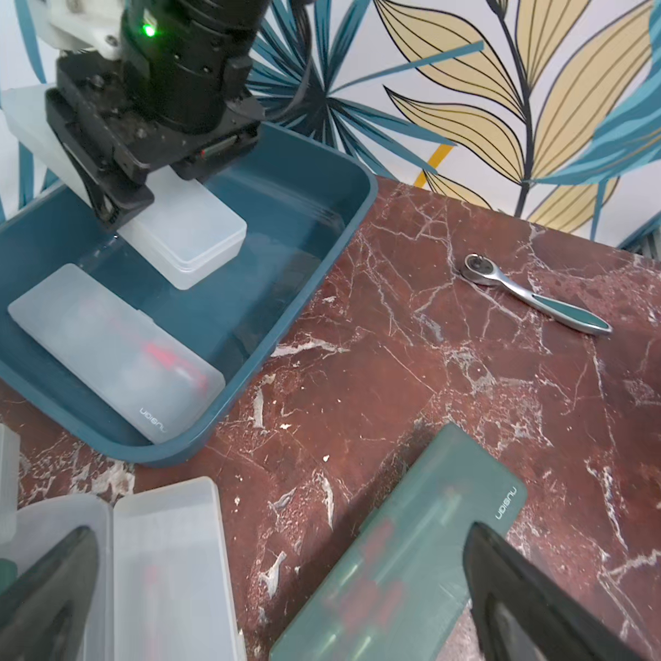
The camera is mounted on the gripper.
Depth-wise, along the approach, the dark green flat plastic case near (397, 572) lies in front of the fingers by 8.3 cm.
The end effector points straight at the dark green flat plastic case near (397, 572) after shifting 7.6 cm to the right and 14.9 cm down.
